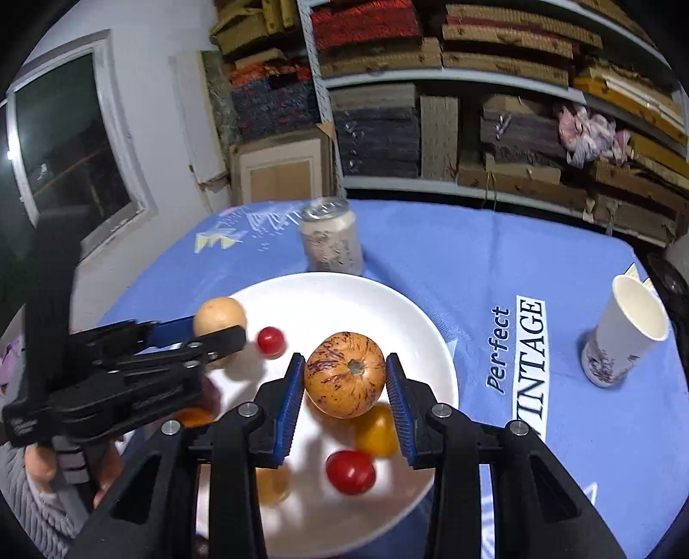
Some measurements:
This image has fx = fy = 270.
Taking depth into account, what's the distance between the spot at (x=188, y=312) and the spot at (x=413, y=145)? Round it.
Answer: Just about 110 cm.
From where the camera stands, is the spot at (x=429, y=198) or the plate at (x=327, y=293) closer? If something is missing from the image, reply 'null'.
Answer: The plate at (x=327, y=293) is closest.
What's the z-distance of the spot at (x=450, y=328) from the camera? Round it.
Answer: Maybe 23 cm.
